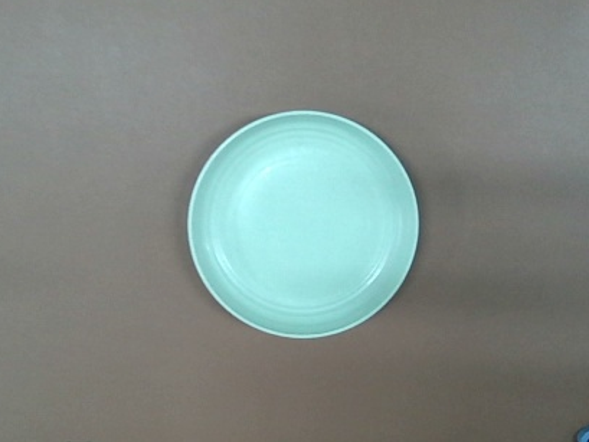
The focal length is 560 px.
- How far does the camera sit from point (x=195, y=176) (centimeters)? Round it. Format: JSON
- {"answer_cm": 50}
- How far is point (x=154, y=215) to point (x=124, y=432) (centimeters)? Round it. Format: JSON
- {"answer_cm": 22}
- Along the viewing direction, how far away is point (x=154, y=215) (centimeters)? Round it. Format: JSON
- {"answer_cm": 51}
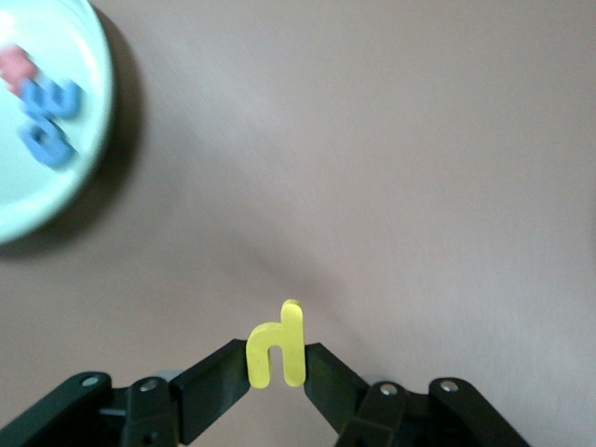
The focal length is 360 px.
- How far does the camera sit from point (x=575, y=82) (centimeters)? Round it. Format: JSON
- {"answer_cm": 21}
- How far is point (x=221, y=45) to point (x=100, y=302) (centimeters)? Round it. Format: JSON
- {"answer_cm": 19}
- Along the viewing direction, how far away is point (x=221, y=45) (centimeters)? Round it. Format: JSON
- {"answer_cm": 24}
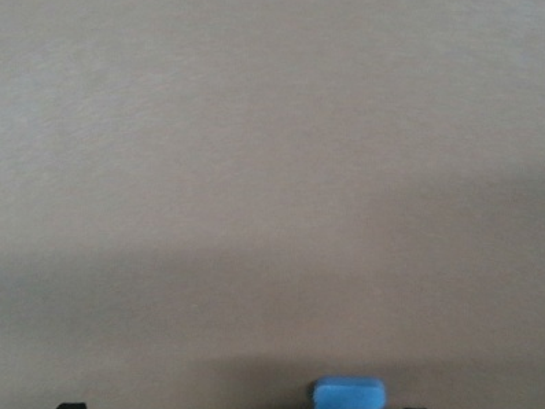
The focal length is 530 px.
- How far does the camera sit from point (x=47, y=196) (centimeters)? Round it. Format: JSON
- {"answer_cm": 19}
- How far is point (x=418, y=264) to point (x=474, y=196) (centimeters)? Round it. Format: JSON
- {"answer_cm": 3}
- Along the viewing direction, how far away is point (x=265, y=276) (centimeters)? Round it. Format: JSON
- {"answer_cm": 18}
